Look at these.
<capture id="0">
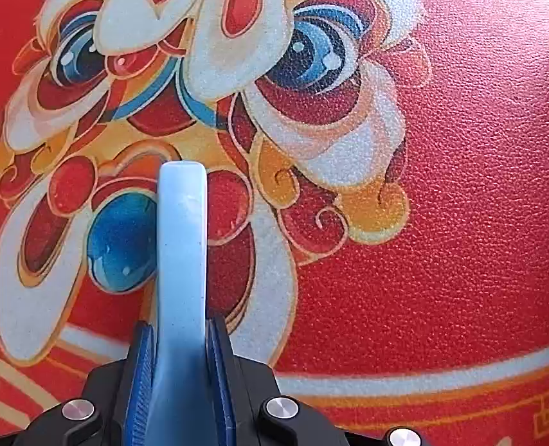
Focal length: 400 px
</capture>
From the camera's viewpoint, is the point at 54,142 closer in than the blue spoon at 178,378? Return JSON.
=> {"value": false}
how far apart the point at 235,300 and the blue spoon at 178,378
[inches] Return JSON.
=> {"value_in": 1.3}
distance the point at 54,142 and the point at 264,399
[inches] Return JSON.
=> {"value_in": 5.6}
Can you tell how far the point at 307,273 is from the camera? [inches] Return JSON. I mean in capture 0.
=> {"value_in": 5.1}
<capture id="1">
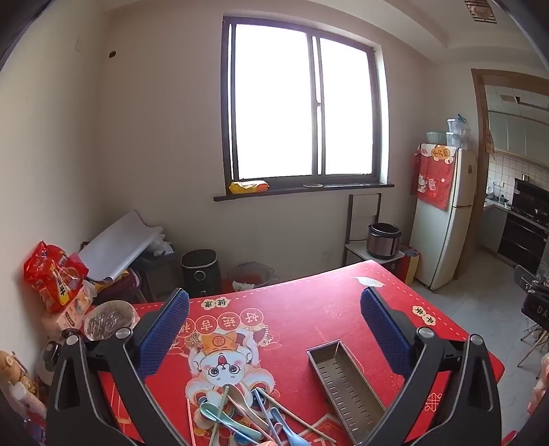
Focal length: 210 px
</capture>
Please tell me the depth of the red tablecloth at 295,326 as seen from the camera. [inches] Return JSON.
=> {"value_in": 22.7}
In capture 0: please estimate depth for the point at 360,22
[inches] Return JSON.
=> {"value_in": 6.2}
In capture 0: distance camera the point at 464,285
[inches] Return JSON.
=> {"value_in": 4.9}
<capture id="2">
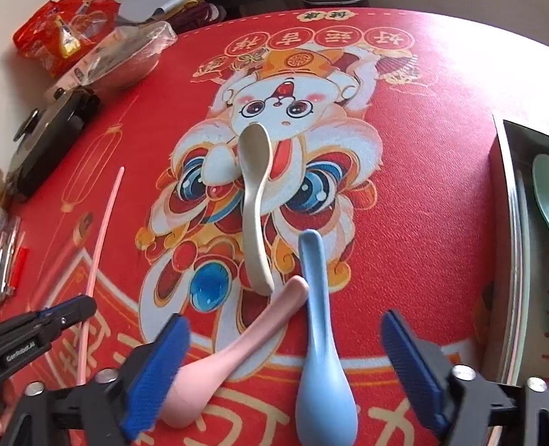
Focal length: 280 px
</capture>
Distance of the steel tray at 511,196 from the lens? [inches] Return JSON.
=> {"value_in": 5.2}
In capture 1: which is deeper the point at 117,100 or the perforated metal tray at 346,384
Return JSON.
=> {"value": "point at 117,100"}
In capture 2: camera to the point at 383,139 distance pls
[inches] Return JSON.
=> {"value_in": 8.9}
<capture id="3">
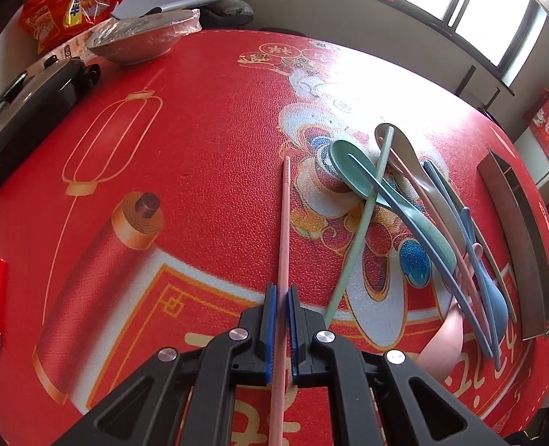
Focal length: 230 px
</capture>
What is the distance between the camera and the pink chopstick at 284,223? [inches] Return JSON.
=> {"value_in": 5.9}
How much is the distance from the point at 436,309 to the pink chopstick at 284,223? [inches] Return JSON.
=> {"value_in": 5.3}
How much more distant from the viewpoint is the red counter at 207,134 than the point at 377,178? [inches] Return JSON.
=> {"value_in": 1.0}
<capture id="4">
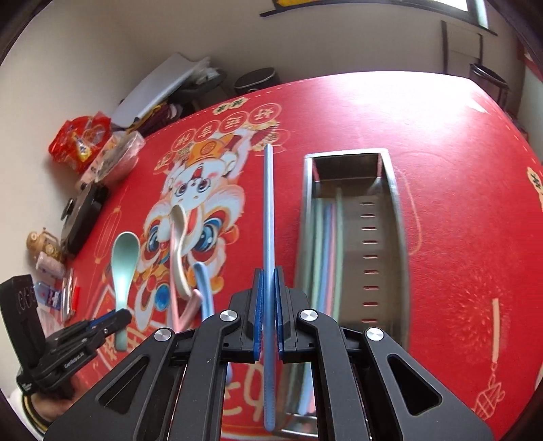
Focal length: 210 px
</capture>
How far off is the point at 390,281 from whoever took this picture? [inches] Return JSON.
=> {"value_in": 6.7}
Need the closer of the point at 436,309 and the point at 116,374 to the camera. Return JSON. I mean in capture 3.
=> {"value": "point at 116,374"}
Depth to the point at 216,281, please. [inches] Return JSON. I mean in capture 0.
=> {"value_in": 5.2}
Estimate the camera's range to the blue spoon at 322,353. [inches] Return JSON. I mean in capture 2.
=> {"value_in": 5.9}
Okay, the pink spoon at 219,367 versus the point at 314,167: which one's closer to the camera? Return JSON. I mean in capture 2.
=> {"value": "pink spoon at 219,367"}
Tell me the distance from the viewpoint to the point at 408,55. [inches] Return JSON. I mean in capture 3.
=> {"value_in": 34.1}
